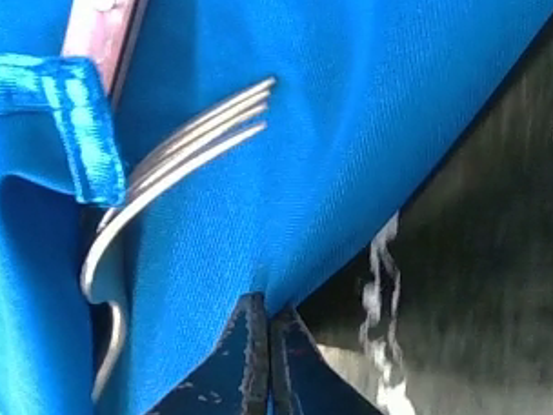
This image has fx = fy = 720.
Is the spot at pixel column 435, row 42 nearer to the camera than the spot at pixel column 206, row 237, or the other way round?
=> The spot at pixel column 435, row 42.
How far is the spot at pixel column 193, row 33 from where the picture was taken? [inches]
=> Approximately 5.3 inches.
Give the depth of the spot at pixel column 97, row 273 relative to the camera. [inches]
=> Approximately 6.1 inches.
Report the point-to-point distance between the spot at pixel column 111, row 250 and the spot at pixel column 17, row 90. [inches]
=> Approximately 1.5 inches.
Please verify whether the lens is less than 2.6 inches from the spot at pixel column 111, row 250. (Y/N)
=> N.
